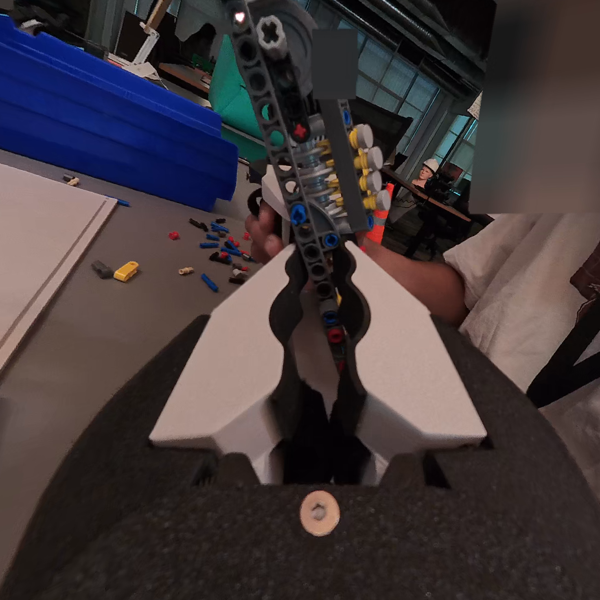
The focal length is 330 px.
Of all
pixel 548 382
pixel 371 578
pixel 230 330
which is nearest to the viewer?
pixel 371 578

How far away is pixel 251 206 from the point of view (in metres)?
0.274

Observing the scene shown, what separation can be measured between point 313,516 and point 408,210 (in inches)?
188.86

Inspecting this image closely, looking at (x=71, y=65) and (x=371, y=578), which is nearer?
(x=371, y=578)

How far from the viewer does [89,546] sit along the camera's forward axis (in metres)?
0.054

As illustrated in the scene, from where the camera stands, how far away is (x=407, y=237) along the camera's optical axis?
444.2 cm

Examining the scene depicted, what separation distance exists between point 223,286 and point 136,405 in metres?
0.264

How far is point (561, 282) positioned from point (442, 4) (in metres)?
5.693

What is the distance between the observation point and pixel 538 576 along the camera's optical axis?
0.043 m

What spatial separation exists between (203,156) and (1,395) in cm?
32.6

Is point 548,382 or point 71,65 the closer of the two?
point 548,382

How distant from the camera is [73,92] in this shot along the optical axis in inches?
13.43

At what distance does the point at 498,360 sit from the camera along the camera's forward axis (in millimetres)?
333

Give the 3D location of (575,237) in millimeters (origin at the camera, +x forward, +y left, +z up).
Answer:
(298, -271, 63)

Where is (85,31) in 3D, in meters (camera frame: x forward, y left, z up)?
(4.848, 3.096, 3.938)

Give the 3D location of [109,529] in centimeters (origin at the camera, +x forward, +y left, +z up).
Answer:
(5.5, 2.9, -3.5)

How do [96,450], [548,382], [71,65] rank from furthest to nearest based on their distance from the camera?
[71,65], [548,382], [96,450]

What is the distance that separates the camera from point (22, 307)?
0.708ft

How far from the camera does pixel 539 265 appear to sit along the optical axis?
0.321 meters

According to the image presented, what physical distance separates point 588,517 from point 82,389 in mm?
218

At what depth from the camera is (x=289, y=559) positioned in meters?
0.047

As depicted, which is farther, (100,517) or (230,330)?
(230,330)
